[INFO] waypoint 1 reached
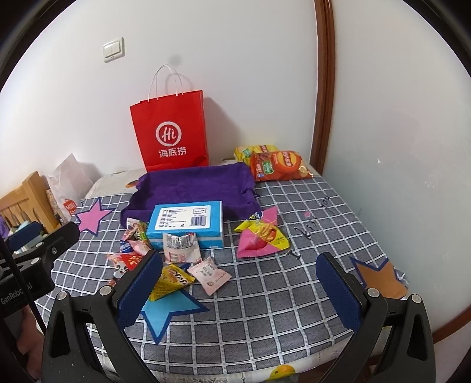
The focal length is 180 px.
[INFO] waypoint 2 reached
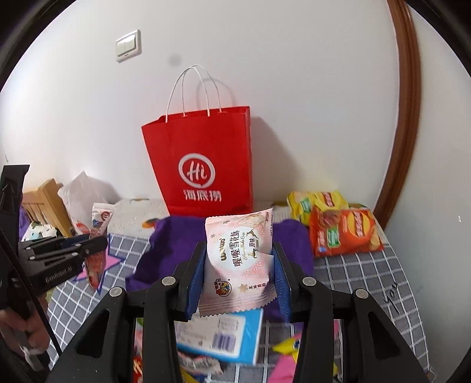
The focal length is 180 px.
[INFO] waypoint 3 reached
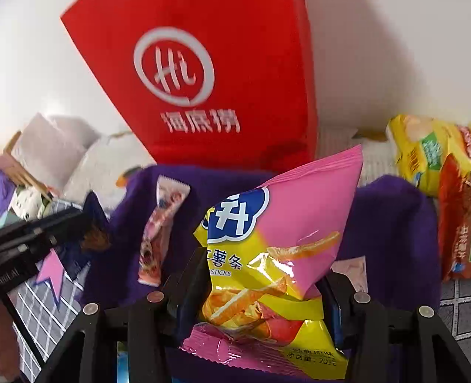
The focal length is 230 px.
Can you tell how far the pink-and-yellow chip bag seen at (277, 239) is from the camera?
3.3 in

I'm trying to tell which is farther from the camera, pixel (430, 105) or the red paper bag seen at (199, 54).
pixel (430, 105)

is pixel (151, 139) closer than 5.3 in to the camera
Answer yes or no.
no

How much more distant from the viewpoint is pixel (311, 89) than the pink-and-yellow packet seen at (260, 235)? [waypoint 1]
10.1 in

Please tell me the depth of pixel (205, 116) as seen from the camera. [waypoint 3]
8.6 in

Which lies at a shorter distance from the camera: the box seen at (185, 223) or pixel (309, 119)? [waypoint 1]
the box seen at (185, 223)

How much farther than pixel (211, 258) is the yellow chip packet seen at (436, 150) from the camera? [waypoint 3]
3.2 in

